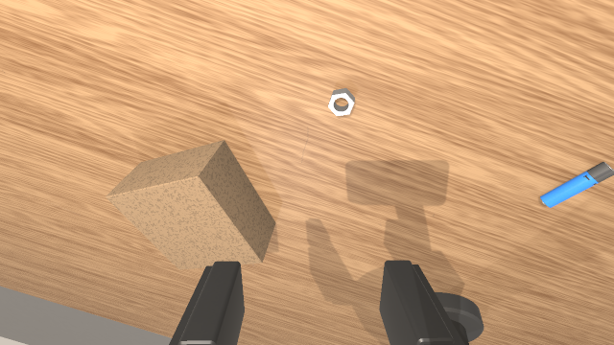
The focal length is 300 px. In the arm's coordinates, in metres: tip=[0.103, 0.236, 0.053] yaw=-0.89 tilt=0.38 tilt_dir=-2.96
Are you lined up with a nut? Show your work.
Nut: pixel (338, 108)
Where the gripper would land: (342, 113)
Gap right in the image ≈ -0.004 m
Gap up in the image ≈ 0.002 m
Image right, in the arm's axes = (cos(yaw), sin(yaw)) = (cos(-0.89), sin(-0.89)) = (0.629, -0.777)
Image up, in the arm's axes = (-sin(yaw), cos(yaw)) = (0.777, 0.629)
Move = gap right * image right + gap up * image up = -0.004 * (0.629, -0.777) + 0.002 * (0.777, 0.629) = (-0.001, 0.004) m
New position = tip + move = (0.103, 0.236) + (-0.001, 0.004) = (0.102, 0.240) m
Distance to move = sqrt((-0.001)^2 + 0.004^2) = 0.004 m
Lined up (within 0.02 m)? 0.004 < 0.02, so yes
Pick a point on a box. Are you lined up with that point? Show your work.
Box: pixel (197, 207)
Where the gripper would land: (342, 113)
Gap right in the image ≈ -0.106 m
Gap up in the image ≈ -0.072 m
Image right, in the arm's axes = (cos(yaw), sin(yaw)) = (cos(-0.89), sin(-0.89)) = (0.629, -0.777)
Image up, in the arm's axes = (-sin(yaw), cos(yaw)) = (0.777, 0.629)
Move = gap right * image right + gap up * image up = -0.106 * (0.629, -0.777) + (-0.072) * (0.777, 0.629) = (-0.123, 0.037) m
New position = tip + move = (0.103, 0.236) + (-0.123, 0.037) = (-0.020, 0.273) m
Distance to move = sqrt((-0.123)^2 + 0.037^2) = 0.128 m
Lined up (within 0.02 m)? 0.128 >= 0.02, so no
